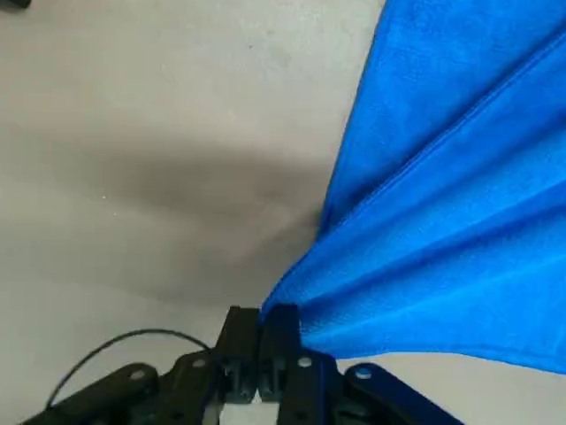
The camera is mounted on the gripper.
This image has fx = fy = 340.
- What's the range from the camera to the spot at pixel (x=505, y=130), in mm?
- About 187 millimeters.
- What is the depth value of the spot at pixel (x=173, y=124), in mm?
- About 184 millimeters.
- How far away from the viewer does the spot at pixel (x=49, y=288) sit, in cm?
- About 21.2 centimeters.
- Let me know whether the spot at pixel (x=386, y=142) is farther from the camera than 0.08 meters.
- Yes.
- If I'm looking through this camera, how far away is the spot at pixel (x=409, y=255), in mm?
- About 198 millimeters.
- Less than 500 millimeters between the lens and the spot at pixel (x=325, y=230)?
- Yes.
